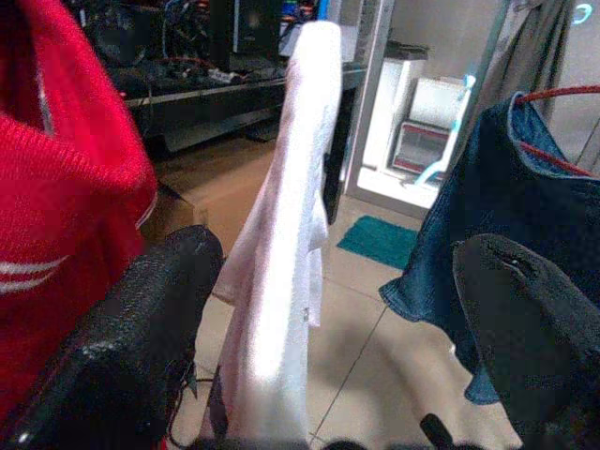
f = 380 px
At what distance from the camera does the spot at pixel <83, 47> appear (centimetres)? 14.9 cm
Which is farther from the spot the photo was taken from, the spot at pixel <524, 58> or the spot at pixel <295, 297>? the spot at pixel <524, 58>
quick q: the spot at pixel <270, 287> farther from cam than the spot at pixel <122, 383>? Return a boolean. true
Find out if the spot at pixel <221, 63> is farther than 100 cm from the camera
Return a boolean. false
